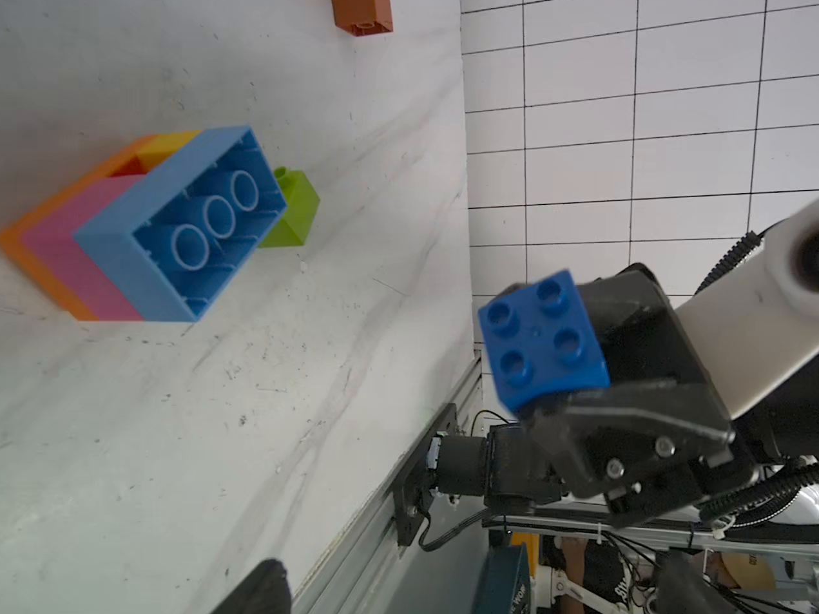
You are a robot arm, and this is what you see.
| the small blue lego brick at (542, 345) physical width (cm) | 3.1 |
| the small blue lego brick at (542, 345) observed depth (cm) | 12.9 |
